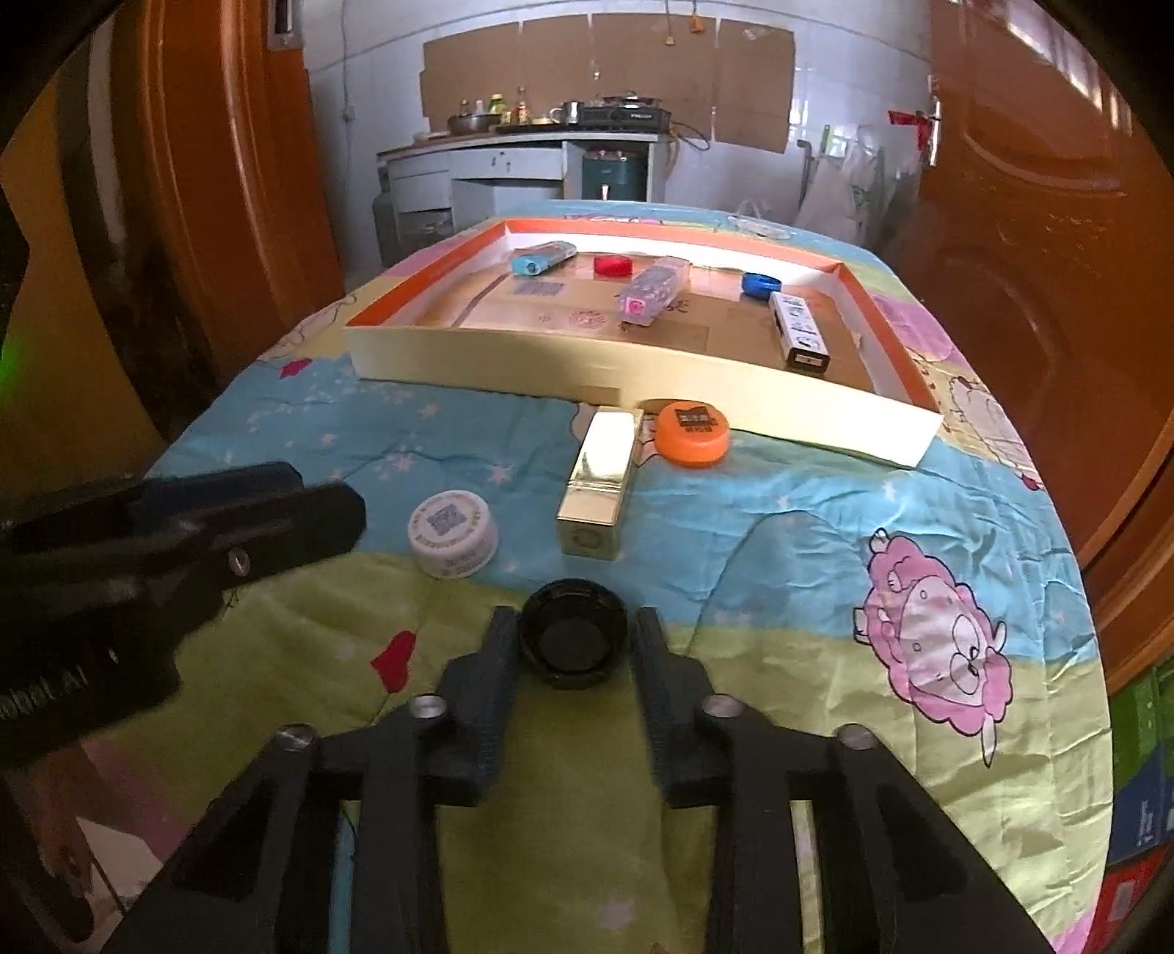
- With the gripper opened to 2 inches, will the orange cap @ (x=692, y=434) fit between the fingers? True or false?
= true
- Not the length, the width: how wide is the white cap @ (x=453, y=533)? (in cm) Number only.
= 2.9
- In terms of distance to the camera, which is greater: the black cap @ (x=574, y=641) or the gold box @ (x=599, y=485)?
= gold box
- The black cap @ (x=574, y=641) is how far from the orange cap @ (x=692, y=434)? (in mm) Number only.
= 93
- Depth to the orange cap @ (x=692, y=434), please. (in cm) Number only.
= 17.1
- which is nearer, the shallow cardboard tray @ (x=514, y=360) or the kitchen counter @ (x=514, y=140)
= shallow cardboard tray
